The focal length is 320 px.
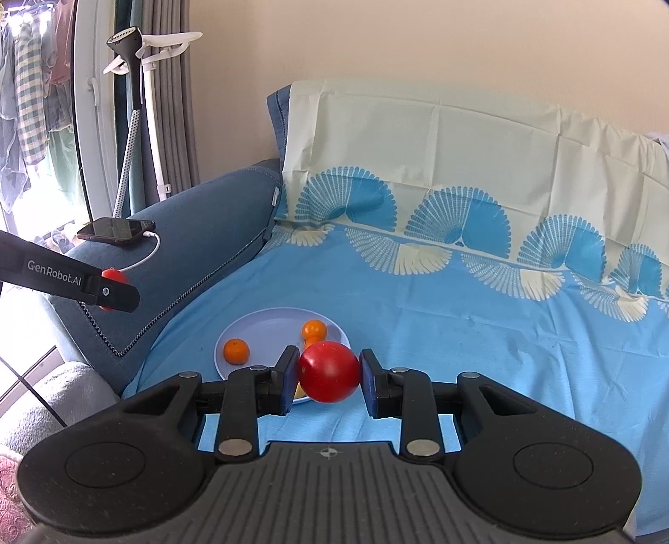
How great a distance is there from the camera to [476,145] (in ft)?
2.179

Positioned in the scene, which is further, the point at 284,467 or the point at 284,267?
the point at 284,267

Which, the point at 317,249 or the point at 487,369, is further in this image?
the point at 317,249

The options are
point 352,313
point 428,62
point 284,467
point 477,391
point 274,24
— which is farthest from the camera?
point 274,24

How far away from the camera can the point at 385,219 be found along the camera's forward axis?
30.57 inches

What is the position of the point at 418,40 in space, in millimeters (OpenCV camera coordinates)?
(227, -623, 672)

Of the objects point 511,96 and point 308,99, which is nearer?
point 511,96

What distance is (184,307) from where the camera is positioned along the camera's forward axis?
20.56 inches

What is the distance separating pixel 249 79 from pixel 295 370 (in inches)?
41.96

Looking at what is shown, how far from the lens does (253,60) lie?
33.82 inches

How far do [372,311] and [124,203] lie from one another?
0.848 metres

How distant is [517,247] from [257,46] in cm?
98.1

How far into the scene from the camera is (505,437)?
0.055 m

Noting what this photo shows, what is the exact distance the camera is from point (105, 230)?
1.440 ft

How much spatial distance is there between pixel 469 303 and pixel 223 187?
1.921ft

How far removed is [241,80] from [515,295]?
1.030 metres

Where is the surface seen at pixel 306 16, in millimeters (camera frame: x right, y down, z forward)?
(-81, -775, 737)

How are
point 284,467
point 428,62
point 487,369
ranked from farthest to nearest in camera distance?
point 428,62, point 487,369, point 284,467

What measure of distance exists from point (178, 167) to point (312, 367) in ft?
3.728

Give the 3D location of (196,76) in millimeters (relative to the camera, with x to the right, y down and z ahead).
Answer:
(-509, -730, 945)

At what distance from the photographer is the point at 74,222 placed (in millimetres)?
1824

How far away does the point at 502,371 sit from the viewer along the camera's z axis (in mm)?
426

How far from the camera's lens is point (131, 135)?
71.3 centimetres
